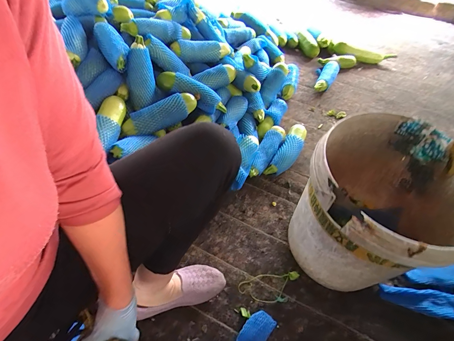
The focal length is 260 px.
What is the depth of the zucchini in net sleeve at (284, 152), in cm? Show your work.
Endpoints: (302, 125), (272, 174)
True span ≈ 20.7 cm
Apparent span = sqrt((302 - 272)^2 + (174 - 125)^2) = 57 px
Depth = focal length * true span / apparent span = 260 * 20.7 / 57 = 94.4 cm
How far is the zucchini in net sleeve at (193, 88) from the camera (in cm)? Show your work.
Endpoints: (158, 75), (226, 110)
True span ≈ 25.0 cm
Apparent span = sqrt((226 - 158)^2 + (110 - 75)^2) = 76 px
Depth = focal length * true span / apparent span = 260 * 25.0 / 76 = 85.5 cm
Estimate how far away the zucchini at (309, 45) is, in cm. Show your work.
Endpoints: (297, 32), (317, 56)
True span ≈ 16.8 cm
Apparent span = sqrt((317 - 297)^2 + (56 - 32)^2) = 31 px
Depth = focal length * true span / apparent span = 260 * 16.8 / 31 = 140.9 cm
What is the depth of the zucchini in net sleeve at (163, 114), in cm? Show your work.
Endpoints: (122, 132), (196, 99)
True span ≈ 24.7 cm
Apparent span = sqrt((196 - 122)^2 + (132 - 99)^2) = 81 px
Depth = focal length * true span / apparent span = 260 * 24.7 / 81 = 79.3 cm
